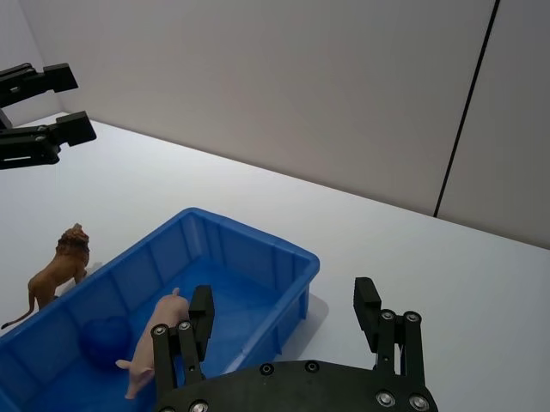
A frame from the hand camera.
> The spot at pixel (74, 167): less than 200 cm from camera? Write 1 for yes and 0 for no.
1
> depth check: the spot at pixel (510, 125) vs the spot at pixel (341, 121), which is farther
The spot at pixel (341, 121).
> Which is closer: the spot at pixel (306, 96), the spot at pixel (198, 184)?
The spot at pixel (306, 96).
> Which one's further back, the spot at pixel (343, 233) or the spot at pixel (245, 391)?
The spot at pixel (343, 233).
